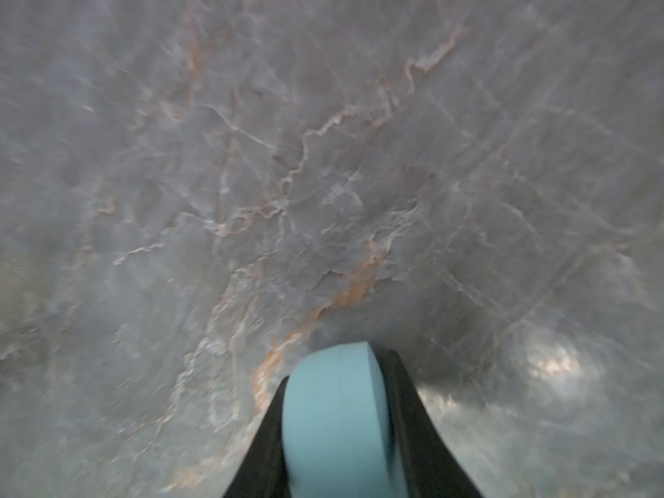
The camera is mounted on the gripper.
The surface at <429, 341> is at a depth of 9.8 cm.
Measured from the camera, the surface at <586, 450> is 8.5 cm away.
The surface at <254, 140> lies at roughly 11.3 cm from the camera.
